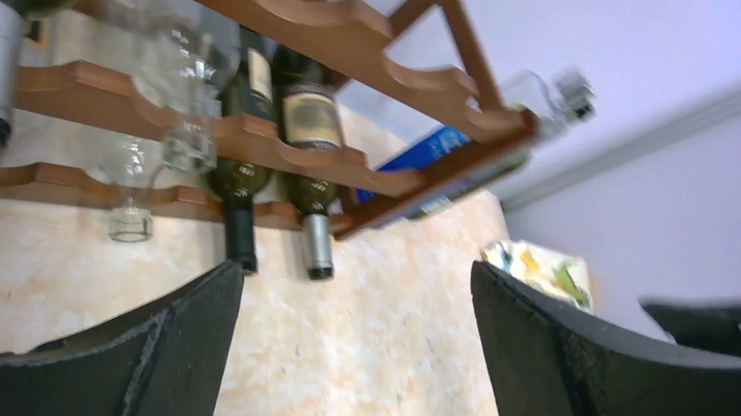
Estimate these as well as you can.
For the quickest grab of the wine rack at (x=78, y=91), should the gripper parked at the right or left edge of the picture be used? Answer: left
Would turning the camera right swing it toward or away from the wine rack at (x=78, y=91)? Answer: away from
